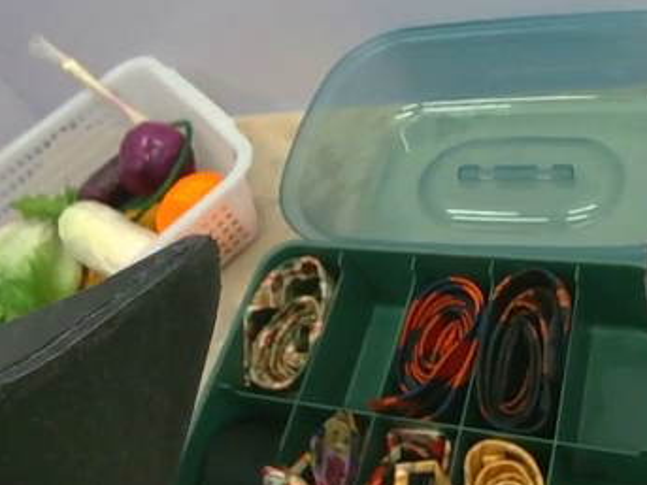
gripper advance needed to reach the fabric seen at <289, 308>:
192 mm
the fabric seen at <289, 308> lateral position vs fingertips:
left: 110 mm
